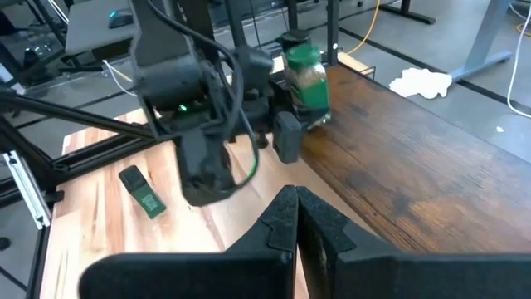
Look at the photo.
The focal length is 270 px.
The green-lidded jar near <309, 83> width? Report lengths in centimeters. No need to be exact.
5
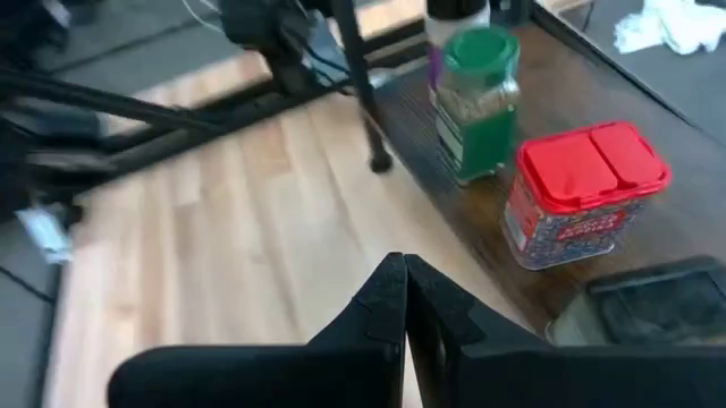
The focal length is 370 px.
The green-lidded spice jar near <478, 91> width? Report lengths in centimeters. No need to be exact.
5
